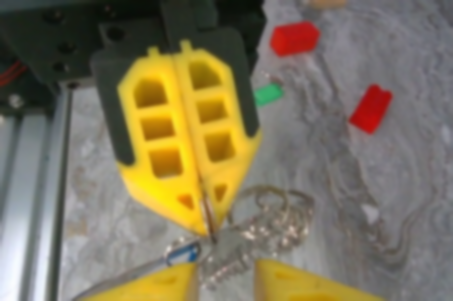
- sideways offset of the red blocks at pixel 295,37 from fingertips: right by 3.8 inches
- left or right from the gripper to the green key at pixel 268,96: right
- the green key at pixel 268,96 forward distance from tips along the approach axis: 12.6 inches
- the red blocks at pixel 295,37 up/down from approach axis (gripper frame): up by 1.2 inches
